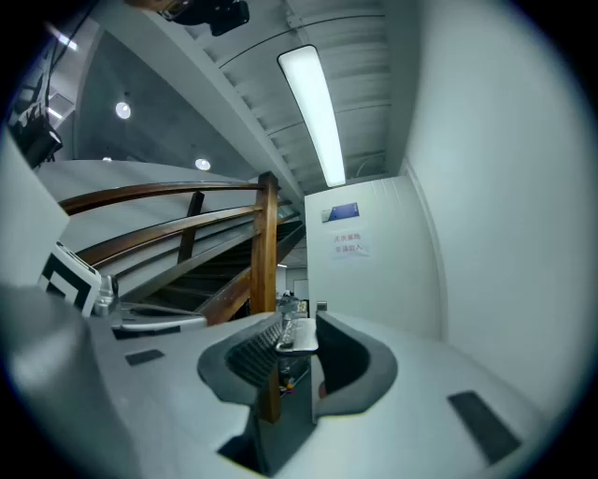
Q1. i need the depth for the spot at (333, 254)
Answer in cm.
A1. The spot at (333, 254) appears at a camera distance of 96.1 cm.

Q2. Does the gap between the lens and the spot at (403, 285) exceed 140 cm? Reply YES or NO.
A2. NO.

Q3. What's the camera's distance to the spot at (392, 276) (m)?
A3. Looking through the camera, the spot at (392, 276) is about 0.770 m away.

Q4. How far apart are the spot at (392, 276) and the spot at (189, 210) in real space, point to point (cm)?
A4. The distance from the spot at (392, 276) to the spot at (189, 210) is 250.1 cm.

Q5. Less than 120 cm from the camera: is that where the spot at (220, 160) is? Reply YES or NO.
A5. NO.

